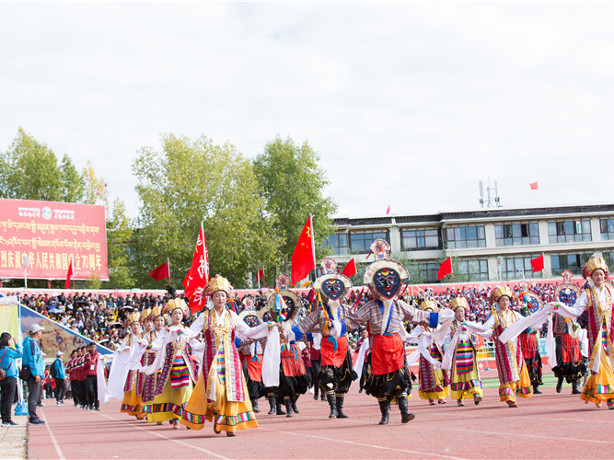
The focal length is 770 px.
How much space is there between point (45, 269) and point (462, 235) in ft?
112

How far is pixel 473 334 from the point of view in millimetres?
13800

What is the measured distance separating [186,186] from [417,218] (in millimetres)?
22487

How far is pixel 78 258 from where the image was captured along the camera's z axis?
128ft

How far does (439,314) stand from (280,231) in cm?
4020

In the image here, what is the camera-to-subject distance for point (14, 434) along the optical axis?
12.6m

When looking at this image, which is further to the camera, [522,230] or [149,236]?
[522,230]

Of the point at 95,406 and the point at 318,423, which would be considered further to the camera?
the point at 95,406

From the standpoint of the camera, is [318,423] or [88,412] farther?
[88,412]

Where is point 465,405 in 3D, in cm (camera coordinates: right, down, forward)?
(278, 308, 1362)

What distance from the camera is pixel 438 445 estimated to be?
772 centimetres

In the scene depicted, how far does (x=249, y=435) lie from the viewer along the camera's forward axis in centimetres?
1004

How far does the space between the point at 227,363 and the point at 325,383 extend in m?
2.65

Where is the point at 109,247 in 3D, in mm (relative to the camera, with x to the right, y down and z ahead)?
(-12612, 1085, 49233)

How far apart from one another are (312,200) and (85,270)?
1965 cm

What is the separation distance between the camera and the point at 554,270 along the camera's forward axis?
200 feet

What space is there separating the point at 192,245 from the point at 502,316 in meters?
32.9

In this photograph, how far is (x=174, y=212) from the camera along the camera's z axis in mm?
46088

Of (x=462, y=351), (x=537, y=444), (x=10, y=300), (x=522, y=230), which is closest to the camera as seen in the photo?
(x=537, y=444)

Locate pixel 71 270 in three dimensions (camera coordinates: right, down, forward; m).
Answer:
(-11.39, 1.94, 37.34)

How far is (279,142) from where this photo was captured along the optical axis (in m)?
54.2

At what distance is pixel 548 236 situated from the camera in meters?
61.5

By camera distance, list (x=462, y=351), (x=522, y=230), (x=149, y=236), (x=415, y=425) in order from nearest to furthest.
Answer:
(x=415, y=425) < (x=462, y=351) < (x=149, y=236) < (x=522, y=230)
